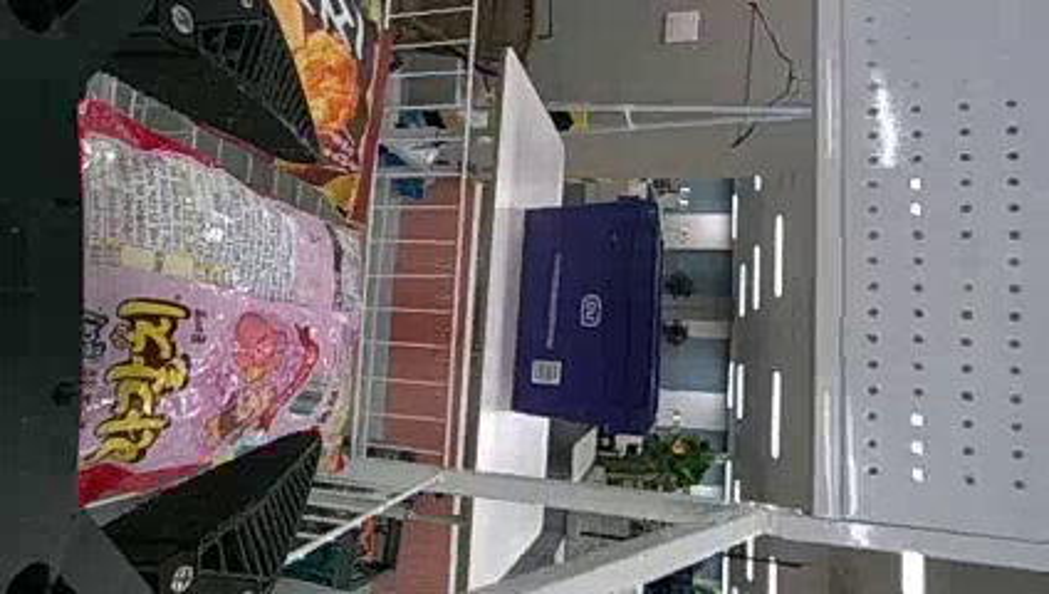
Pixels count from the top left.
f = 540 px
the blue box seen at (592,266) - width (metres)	0.33
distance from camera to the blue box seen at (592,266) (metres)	1.25
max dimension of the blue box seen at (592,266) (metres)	0.50
